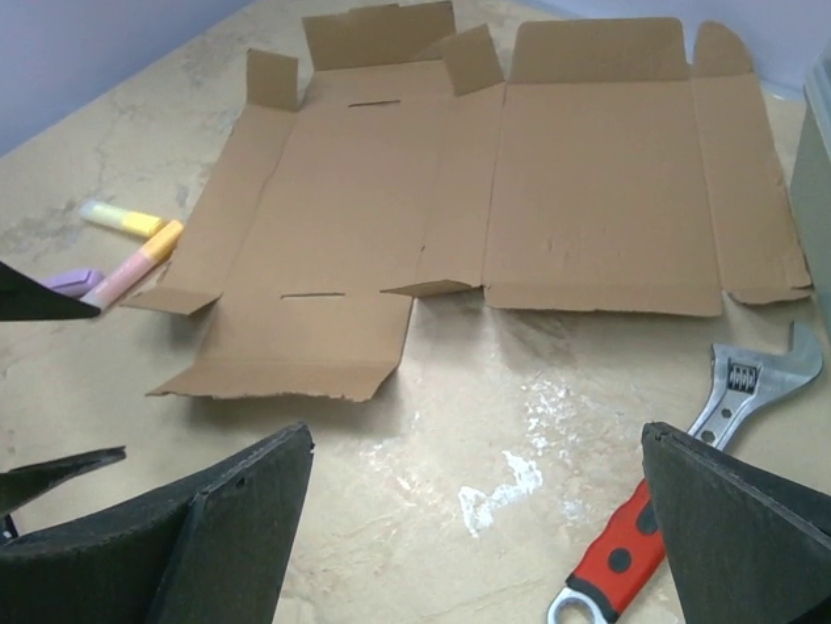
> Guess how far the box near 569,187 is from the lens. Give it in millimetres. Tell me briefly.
Around 508 millimetres.
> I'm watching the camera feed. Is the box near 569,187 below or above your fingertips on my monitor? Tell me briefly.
The box near 569,187 appears above the fingertips in the photo.
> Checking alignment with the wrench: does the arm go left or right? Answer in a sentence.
That's right.
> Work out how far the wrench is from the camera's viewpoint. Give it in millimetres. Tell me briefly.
369 millimetres from the camera.
